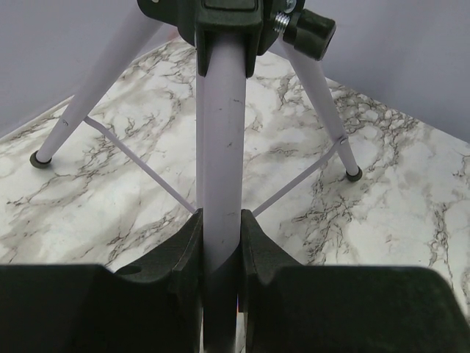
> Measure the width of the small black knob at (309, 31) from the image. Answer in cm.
Best guess: 1.5 centimetres.
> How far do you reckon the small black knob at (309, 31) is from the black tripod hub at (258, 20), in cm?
About 2.1 centimetres apart.
